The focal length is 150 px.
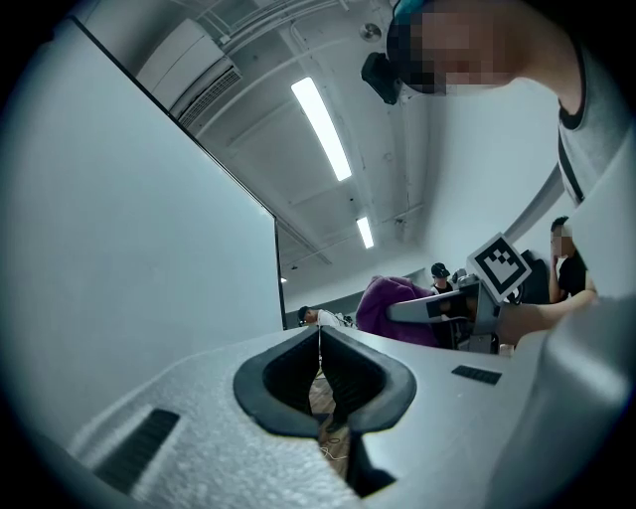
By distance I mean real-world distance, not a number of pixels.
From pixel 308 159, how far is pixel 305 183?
1.409ft

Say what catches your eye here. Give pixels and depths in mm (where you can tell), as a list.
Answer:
- whiteboard [130,229]
- cloth [387,305]: 200 mm

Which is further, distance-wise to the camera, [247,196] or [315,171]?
[315,171]

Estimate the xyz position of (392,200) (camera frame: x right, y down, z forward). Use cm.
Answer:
(157.0, -111.3, 288.9)

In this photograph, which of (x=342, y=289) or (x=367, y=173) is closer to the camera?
(x=367, y=173)

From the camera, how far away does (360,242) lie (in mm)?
4176

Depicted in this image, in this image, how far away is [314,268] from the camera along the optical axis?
195.72 inches

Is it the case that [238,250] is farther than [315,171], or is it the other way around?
[315,171]

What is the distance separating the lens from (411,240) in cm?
408.0

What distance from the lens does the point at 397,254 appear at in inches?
161.75

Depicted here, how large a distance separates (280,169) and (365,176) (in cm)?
137.5

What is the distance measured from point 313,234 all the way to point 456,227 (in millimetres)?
2939

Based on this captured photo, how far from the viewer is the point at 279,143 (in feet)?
5.782

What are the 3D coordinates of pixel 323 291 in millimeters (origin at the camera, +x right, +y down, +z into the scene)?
(184, 1223, 4623)

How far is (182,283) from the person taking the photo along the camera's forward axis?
22.0cm

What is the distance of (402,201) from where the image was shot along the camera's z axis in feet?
9.578

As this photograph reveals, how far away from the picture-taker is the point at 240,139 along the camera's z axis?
1580 mm

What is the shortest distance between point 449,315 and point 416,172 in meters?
2.919
